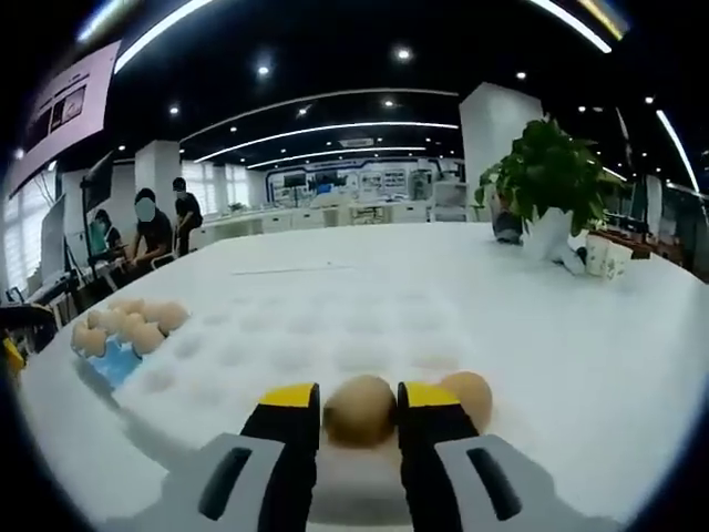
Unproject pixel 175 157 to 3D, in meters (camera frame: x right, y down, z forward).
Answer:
(-3.516, -2.248, 3.040)

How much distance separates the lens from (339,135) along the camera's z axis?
4795 mm

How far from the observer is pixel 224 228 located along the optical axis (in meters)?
2.93

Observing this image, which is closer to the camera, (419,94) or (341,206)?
(341,206)

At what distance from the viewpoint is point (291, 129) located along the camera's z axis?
13.938 ft

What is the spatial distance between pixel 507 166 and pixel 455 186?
8.276 ft

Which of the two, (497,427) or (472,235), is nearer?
(497,427)

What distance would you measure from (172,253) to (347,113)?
4.09 m

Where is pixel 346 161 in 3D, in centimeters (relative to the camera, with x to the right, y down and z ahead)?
(-28.8, -267.7, 506.1)

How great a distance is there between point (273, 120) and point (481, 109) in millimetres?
3870

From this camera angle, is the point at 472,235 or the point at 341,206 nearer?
the point at 472,235

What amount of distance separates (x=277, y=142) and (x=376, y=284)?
584.2cm

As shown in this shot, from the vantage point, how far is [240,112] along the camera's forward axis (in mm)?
3084

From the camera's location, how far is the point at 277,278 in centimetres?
43.0

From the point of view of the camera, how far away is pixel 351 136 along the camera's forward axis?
4.87 meters

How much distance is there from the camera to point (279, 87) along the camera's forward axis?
104.21 inches

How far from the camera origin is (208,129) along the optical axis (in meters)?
3.18

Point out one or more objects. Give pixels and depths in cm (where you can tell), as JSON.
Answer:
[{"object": "egg tray", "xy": [111, 364]}, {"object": "potted plant", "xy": [545, 167], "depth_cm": 32.3}, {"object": "white tray", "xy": [334, 333], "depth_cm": 20.4}]
